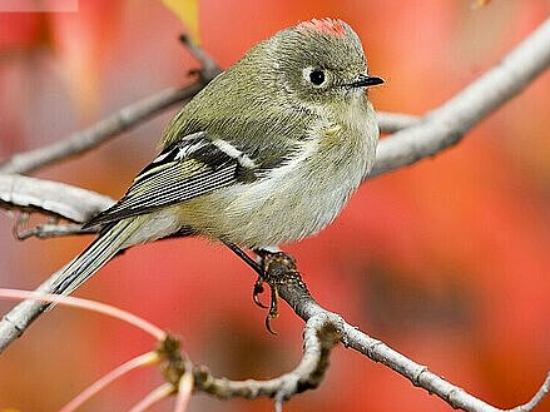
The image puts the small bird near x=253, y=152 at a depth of 375 millimetres.
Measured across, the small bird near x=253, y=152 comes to 42 millimetres.
